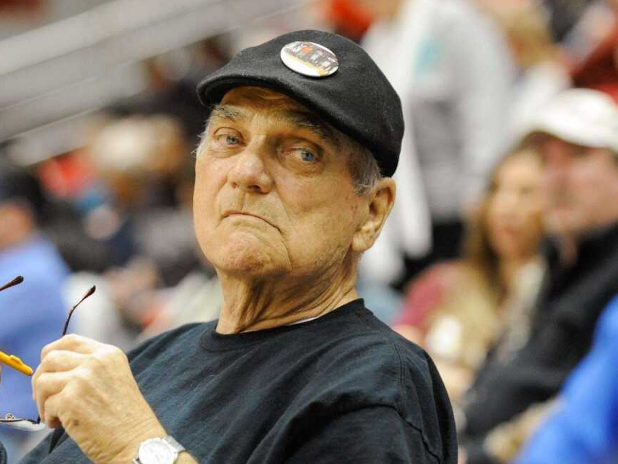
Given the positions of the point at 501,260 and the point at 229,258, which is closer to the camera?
the point at 229,258

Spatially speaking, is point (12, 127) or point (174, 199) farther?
point (12, 127)

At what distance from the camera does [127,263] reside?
586cm

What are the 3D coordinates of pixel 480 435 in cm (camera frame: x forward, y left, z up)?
(324, -41, -49)

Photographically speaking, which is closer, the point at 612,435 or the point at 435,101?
the point at 612,435

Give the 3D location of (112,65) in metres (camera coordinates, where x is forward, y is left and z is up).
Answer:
(9.90, 1.45, 1.24)

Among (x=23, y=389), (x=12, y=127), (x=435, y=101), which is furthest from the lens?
(x=12, y=127)

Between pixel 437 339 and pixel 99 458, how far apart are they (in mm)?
2371

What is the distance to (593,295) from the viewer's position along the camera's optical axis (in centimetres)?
310

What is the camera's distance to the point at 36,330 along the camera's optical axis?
3.91 metres

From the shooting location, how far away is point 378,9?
15.5 ft

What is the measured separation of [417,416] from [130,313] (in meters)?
3.62

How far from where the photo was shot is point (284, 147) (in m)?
1.78

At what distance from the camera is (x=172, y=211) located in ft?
19.9

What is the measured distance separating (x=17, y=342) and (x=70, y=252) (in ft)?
4.65

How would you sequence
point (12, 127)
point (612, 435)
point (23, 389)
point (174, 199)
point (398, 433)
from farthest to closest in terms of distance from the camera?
point (12, 127) → point (174, 199) → point (23, 389) → point (398, 433) → point (612, 435)

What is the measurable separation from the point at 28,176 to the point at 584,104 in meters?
1.96

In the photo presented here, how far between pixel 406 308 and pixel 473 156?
734 millimetres

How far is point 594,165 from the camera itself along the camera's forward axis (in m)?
3.31

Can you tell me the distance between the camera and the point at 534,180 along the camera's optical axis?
3.69 meters

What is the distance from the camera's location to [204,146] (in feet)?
6.15

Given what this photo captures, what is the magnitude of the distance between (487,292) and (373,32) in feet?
4.47

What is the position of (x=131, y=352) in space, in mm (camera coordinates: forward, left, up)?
(1957, 261, -177)
